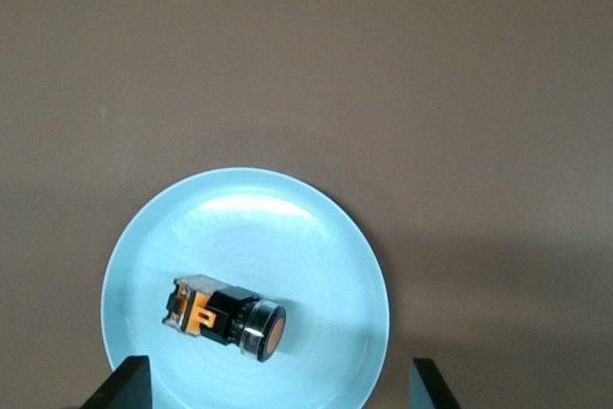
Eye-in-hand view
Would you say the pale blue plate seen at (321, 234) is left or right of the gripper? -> Right.
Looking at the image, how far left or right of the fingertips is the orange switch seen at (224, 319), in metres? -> Left: 0.038 m.
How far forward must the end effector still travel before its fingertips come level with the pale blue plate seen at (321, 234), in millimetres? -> 115 mm.
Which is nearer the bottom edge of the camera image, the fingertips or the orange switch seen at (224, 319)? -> The fingertips.
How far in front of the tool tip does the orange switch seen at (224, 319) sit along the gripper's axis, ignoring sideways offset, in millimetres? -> 89 mm.
